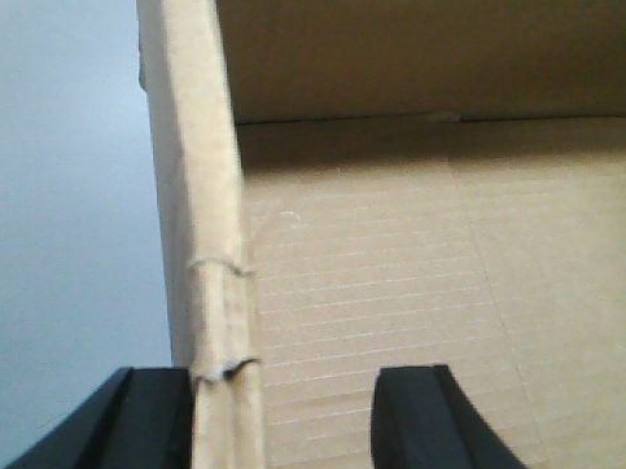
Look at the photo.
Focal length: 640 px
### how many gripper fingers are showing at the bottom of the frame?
two

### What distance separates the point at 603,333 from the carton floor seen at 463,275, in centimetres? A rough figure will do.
8 cm

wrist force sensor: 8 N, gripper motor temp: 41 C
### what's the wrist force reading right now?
The wrist force sensor reads 8 N.

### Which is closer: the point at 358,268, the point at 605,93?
the point at 358,268

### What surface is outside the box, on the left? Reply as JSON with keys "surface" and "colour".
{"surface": "plain, smooth-looking", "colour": "blue-grey"}

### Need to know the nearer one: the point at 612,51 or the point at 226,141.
the point at 226,141

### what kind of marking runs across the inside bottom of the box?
thin parallel lines

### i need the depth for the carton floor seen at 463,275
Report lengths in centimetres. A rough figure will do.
33 cm

